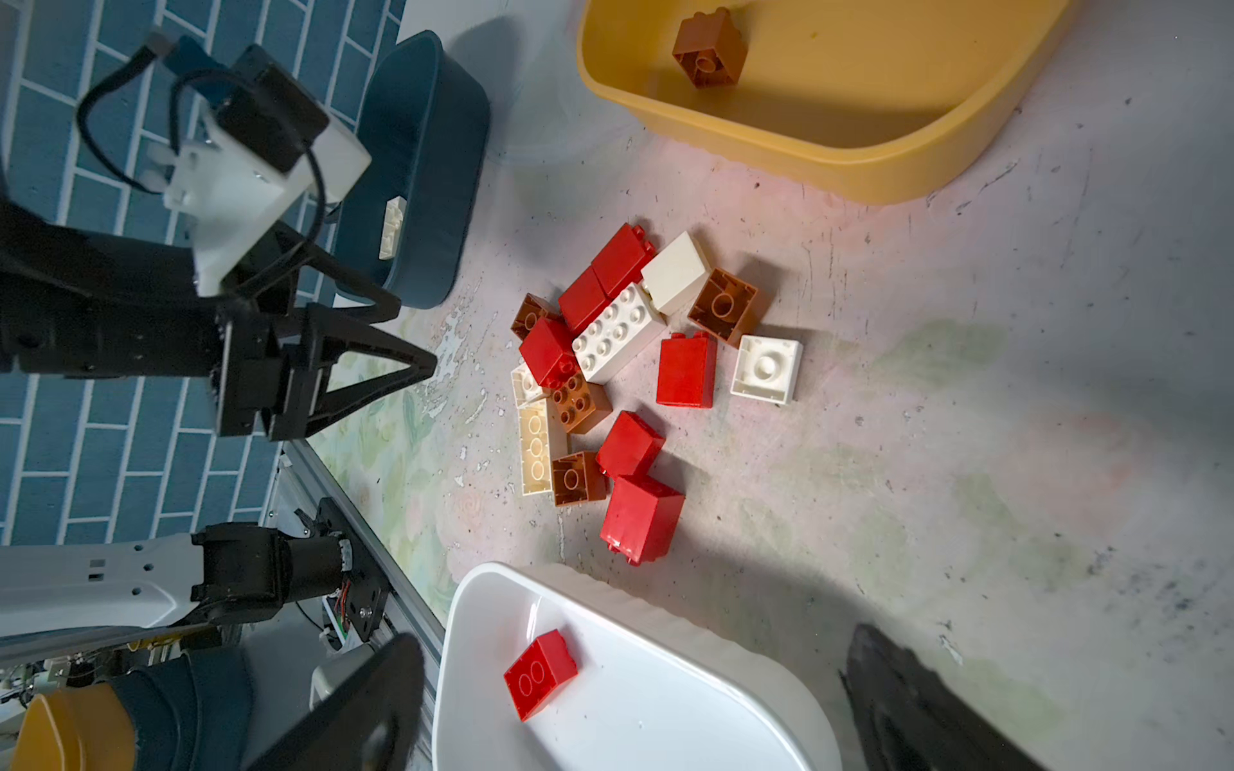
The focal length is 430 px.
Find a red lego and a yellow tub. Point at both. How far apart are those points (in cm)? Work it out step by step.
Red lego: pixel (542, 670), depth ~ 29.5 cm
Yellow tub: pixel (880, 89), depth ~ 22.8 cm
Offset across the image ~ 37.6 cm
Depth offset = 29.5 - 22.8 = 6.7 cm
Total distance = sqrt(offset across the image**2 + depth offset**2) = sqrt(37.6**2 + 6.7**2) = 38.2 cm
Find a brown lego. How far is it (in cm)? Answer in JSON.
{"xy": [709, 49], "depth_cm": 25.9}
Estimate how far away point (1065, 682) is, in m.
0.17
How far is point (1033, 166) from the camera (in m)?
0.19
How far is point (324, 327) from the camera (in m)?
0.22
